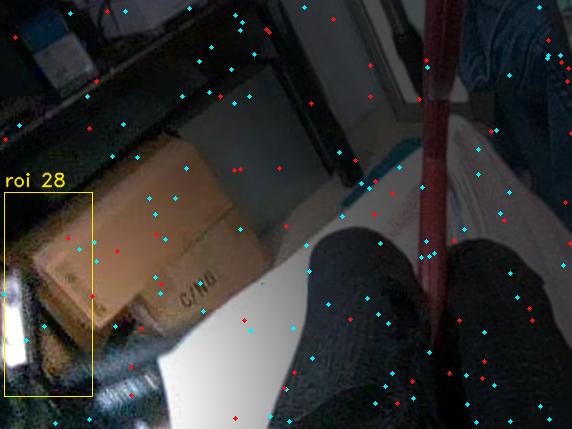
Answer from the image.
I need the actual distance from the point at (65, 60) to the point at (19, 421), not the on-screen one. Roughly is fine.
130 centimeters

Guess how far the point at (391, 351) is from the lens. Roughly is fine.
7 centimeters

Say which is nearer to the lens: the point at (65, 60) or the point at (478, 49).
the point at (478, 49)

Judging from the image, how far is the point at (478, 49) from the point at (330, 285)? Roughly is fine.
55 centimeters

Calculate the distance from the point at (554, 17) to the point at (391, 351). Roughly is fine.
47 centimeters

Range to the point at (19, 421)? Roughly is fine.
25 centimeters

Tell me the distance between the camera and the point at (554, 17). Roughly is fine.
47 centimeters

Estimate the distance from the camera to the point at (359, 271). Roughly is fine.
8 centimeters

